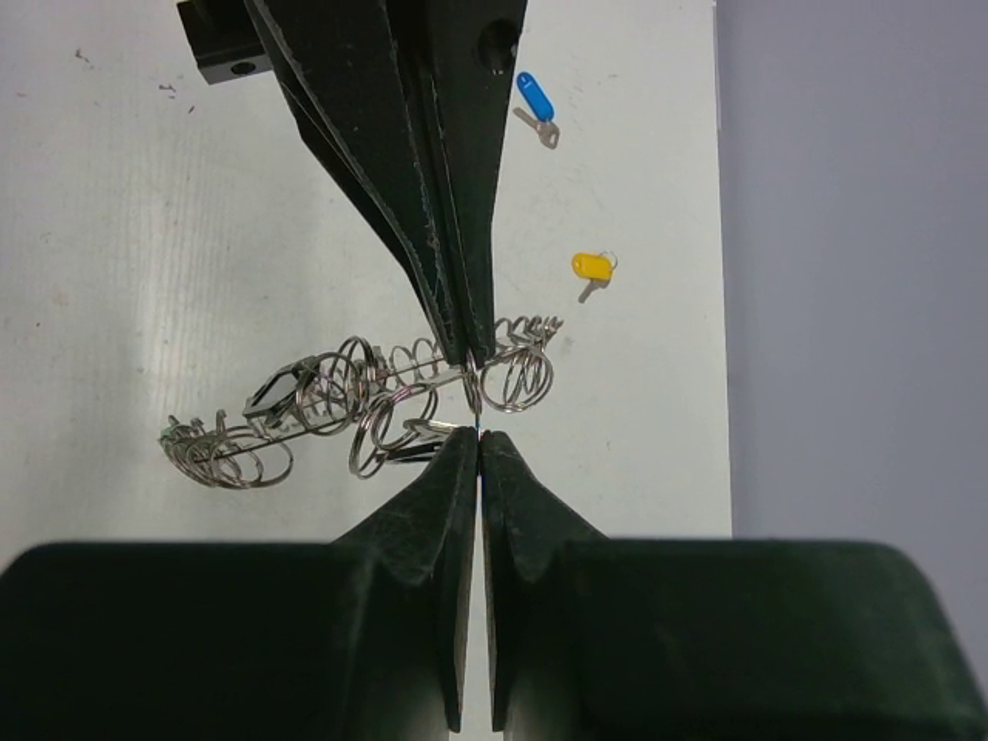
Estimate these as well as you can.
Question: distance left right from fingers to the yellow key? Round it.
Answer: right: 4 in

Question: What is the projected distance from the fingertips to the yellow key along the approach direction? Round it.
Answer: 14 in

